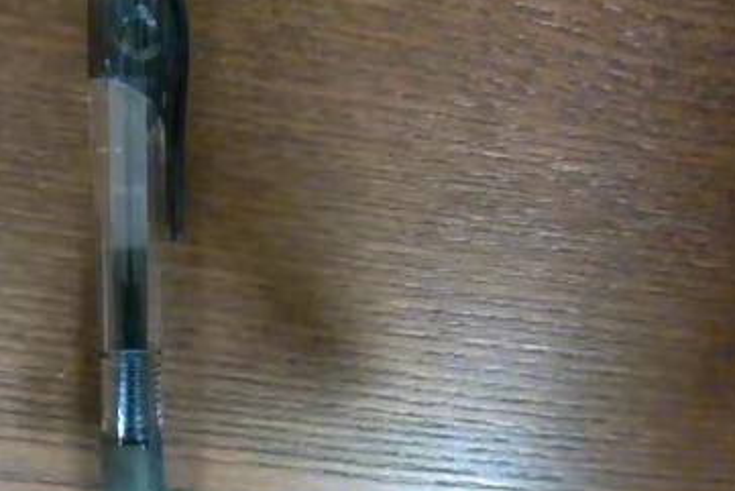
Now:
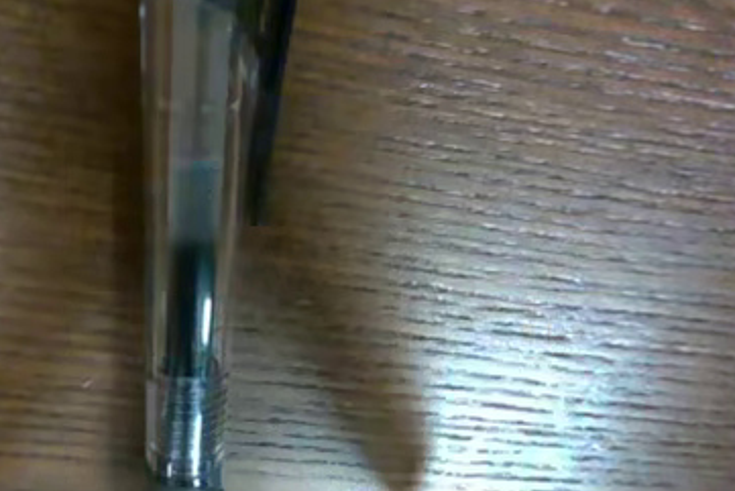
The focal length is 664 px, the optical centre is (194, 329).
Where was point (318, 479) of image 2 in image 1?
[252, 467]
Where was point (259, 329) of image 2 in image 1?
[196, 329]
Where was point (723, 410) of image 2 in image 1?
[584, 404]
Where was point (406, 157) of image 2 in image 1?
[285, 195]
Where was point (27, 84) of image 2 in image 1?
[22, 148]
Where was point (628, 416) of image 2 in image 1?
[503, 409]
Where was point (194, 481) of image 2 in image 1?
[140, 442]
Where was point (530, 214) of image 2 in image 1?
[384, 236]
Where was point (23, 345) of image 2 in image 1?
[14, 341]
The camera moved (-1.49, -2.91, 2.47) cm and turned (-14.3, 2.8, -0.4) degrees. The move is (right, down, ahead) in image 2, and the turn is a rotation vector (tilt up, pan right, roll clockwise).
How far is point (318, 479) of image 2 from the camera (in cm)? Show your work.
Same point in image 1: (252, 467)
Lens distortion: small
Corrected for the turn = (252, 467) rotated by (14.3, -2.8, 0.4) degrees = (218, 299)
Shift in y = 299 − 479 = -180 px
Pixels from centre = 299 − 329 = -30 px
Depth = (focal length × move down − pixels from centre × move ahead) / shift = (664 × (-2.91) − (-30) × 2.47) / (-180) = (-1932.24 − (-74.1)) / (-180) = -1858.14 / (-180) = 10.3 cm
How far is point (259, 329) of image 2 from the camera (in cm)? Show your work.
Same point in image 1: (196, 329)
Lens distortion: small
Corrected for the turn = (196, 329) rotated by (14.3, -2.8, 0.4) degrees = (163, 160)
Shift in y = 160 − 329 = -169 px
Pixels from centre = 160 − 329 = -169 px
Depth = (focal length × move down − pixels from centre × move ahead) / shift = (664 × (-2.91) − (-169) × 2.47) / (-169) = (-1932.24 − (-417.43)) / (-169) = -1514.81 / (-169) = 9.0 cm
